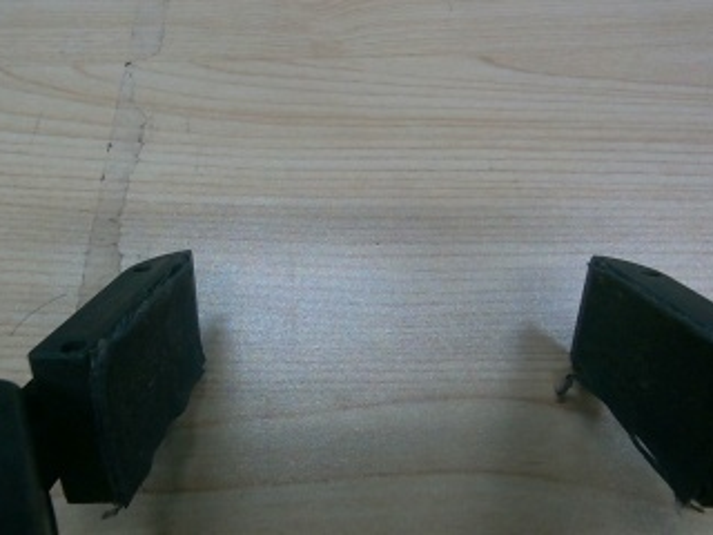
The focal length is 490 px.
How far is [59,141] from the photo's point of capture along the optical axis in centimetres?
16.3

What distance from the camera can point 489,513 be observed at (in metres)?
0.121

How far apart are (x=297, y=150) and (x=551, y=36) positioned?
113 mm

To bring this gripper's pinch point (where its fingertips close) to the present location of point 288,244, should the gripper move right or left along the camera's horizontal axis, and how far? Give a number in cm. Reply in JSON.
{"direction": "left", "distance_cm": 2.8}

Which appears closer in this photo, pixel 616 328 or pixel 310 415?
pixel 616 328

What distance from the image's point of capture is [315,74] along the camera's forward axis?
0.179 meters

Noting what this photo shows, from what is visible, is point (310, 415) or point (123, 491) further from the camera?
point (310, 415)

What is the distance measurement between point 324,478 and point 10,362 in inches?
3.63

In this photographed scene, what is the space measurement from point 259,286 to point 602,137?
0.425 ft

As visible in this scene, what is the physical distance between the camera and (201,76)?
6.98 inches

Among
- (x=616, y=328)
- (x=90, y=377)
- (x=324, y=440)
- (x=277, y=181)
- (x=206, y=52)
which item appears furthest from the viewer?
(x=206, y=52)

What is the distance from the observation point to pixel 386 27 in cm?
19.0

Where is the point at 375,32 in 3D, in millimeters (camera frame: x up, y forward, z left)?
(92, 189, -7)

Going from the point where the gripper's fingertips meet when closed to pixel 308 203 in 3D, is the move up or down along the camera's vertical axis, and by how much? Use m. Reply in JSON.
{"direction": "up", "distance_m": 0.028}

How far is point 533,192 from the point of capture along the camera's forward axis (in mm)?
161

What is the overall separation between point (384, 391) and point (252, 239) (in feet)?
0.200

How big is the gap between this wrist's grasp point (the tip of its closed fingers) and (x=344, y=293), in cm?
3.2

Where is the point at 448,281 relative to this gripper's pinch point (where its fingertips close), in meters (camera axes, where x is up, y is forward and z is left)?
(0.003, 0.033, -0.021)

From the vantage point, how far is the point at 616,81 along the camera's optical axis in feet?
0.600

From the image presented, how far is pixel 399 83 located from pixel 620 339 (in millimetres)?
125

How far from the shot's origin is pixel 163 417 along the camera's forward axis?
8.4cm

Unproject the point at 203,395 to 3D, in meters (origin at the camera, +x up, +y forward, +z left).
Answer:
(-0.035, 0.130, 0.041)

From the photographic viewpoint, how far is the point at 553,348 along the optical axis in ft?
0.457

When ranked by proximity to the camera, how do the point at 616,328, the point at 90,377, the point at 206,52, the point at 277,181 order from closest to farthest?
the point at 90,377, the point at 616,328, the point at 277,181, the point at 206,52

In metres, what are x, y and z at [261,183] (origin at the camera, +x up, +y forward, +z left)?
(0.028, 0.159, 0.031)

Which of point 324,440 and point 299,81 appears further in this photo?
point 299,81
